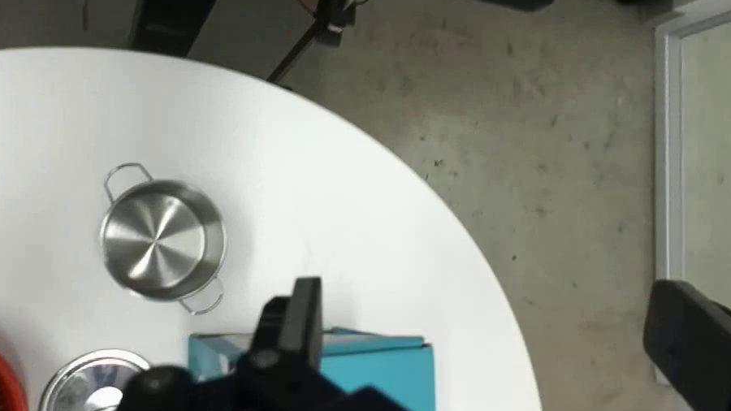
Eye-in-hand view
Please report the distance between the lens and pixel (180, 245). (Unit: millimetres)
Approximately 508 millimetres.

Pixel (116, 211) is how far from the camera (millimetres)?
Roughly 492 millimetres.

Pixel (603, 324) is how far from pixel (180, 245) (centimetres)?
Just about 147.5 centimetres.

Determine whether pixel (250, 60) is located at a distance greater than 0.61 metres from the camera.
Yes

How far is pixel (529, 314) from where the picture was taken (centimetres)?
The depth is 157.5 centimetres.

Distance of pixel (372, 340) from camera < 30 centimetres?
No

